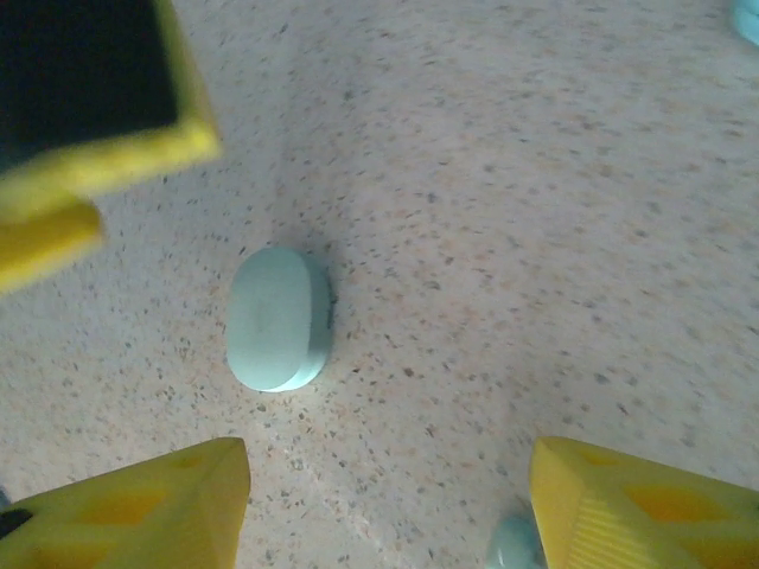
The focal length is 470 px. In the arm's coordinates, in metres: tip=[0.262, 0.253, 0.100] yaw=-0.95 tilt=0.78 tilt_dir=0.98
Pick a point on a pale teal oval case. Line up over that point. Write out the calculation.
Pale teal oval case: pixel (280, 299)
Where the gripper would land: (465, 437)
Error right in the picture: about -0.068 m
Error up in the picture: about 0.055 m
Picture right, in the arm's axes = (cos(yaw), sin(yaw)) = (cos(-0.95), sin(-0.95)) = (0.582, -0.813)
Picture up, in the arm's axes = (-sin(yaw), cos(yaw)) = (0.813, 0.582)
Move = error right * picture right + error up * picture up = -0.068 * (0.582, -0.813) + 0.055 * (0.813, 0.582) = (0.005, 0.087) m
Target = tip + move = (0.262, 0.253) + (0.005, 0.087) = (0.267, 0.340) m
Distance to move = sqrt(0.005^2 + 0.087^2) = 0.087 m
Lined up before the move (within 0.02 m)? 0.087 >= 0.02, so no
